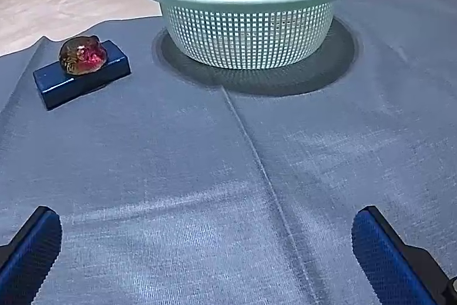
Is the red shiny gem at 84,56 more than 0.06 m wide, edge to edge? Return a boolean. False
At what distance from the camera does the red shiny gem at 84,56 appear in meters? 0.319
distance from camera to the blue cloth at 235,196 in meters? 0.210
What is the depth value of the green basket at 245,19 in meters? 0.274
